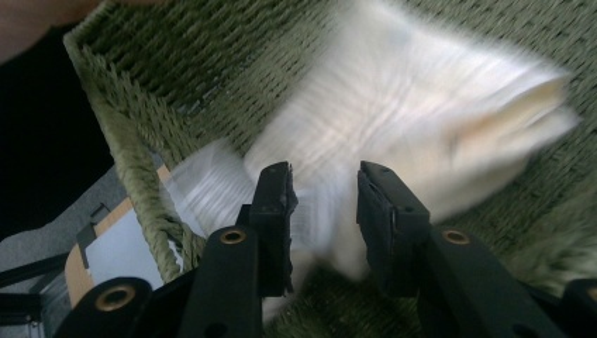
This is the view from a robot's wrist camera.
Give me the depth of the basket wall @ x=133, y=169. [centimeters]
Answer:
12.1 cm from the camera.
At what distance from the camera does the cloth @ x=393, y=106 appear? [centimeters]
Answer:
It's 19.6 cm away.
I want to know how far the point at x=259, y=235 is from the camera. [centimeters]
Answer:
Maybe 7.5 cm.
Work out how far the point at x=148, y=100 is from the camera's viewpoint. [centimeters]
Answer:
About 22.6 cm.
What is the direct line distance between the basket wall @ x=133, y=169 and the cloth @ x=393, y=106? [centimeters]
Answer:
Estimated: 15.3 cm.
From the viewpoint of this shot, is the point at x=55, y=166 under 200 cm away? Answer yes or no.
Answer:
yes
